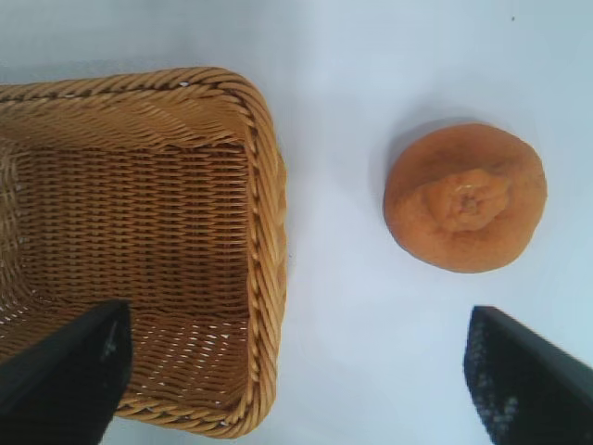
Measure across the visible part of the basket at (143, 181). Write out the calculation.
True span ~ 18.6 cm
Edges: (143, 74), (143, 420)
Apparent span = 420 - 74 = 346 px
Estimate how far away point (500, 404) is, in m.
0.10
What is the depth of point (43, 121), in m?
0.31
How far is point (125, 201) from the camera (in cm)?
35.0
